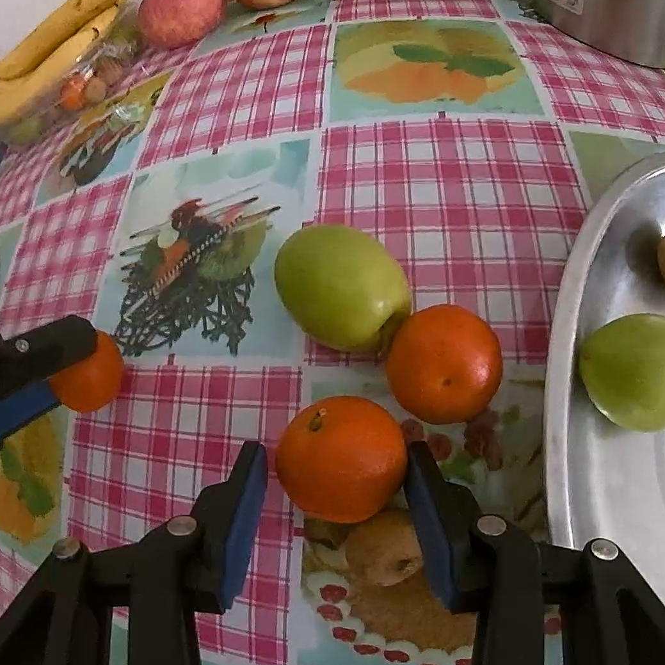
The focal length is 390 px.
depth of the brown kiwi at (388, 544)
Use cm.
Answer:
10.8 centimetres
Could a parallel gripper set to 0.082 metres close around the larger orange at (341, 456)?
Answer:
yes
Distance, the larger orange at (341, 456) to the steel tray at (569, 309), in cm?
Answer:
7.9 centimetres
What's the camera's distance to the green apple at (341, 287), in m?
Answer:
0.118 metres
